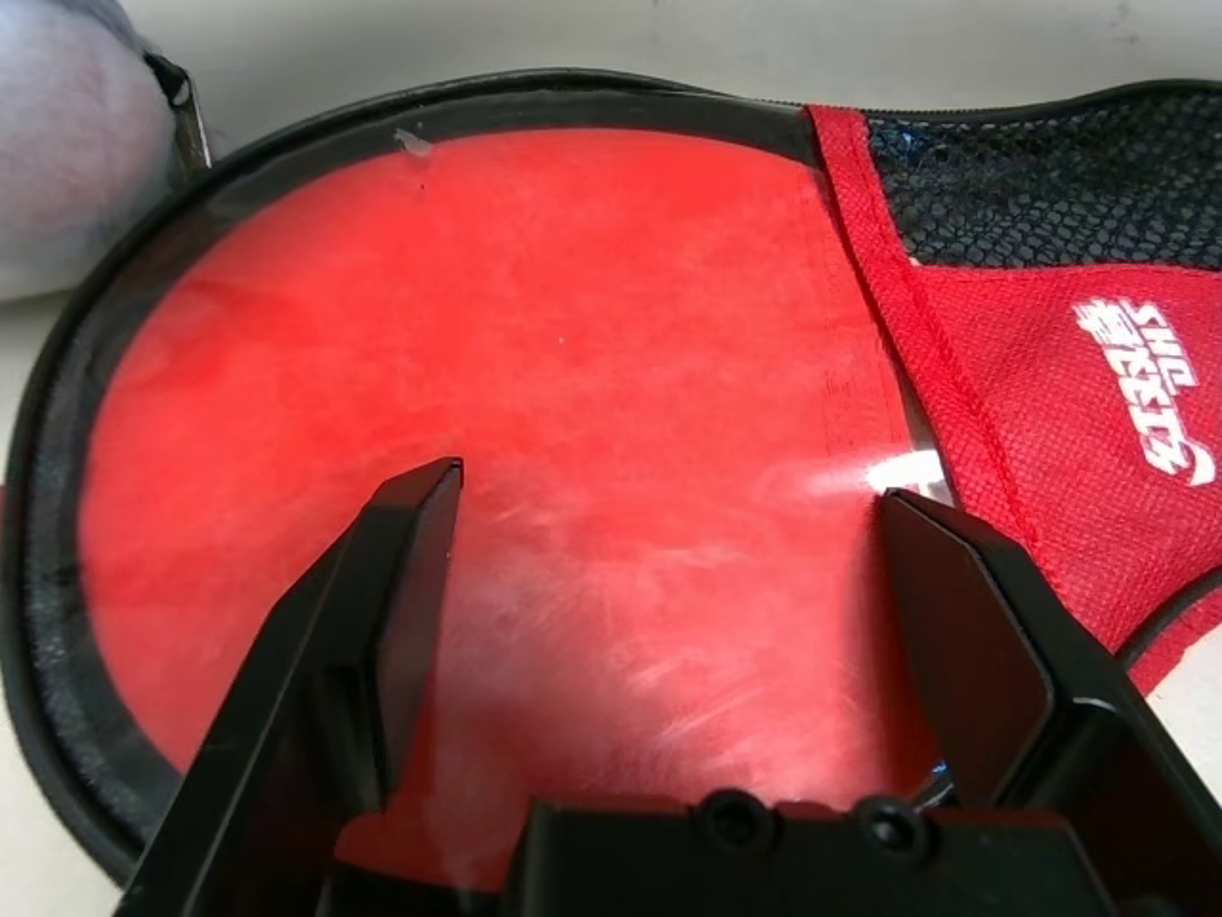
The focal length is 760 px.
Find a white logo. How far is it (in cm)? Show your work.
Location: (1150, 392)
Opposite edges: (1112, 299), (1204, 483)
Apparent size = √((1204 − 1112)² + (483 − 299)²) = 206 px
True size ≈ 4.3 cm
Depth = focal length × true size ÷ apparent size = 760 × 4.3 ÷ 206 = 15.9 cm
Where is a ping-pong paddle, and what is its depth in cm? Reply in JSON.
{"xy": [571, 344], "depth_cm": 14.2}
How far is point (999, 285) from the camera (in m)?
0.163
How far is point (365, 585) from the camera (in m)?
0.089
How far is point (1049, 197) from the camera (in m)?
0.175
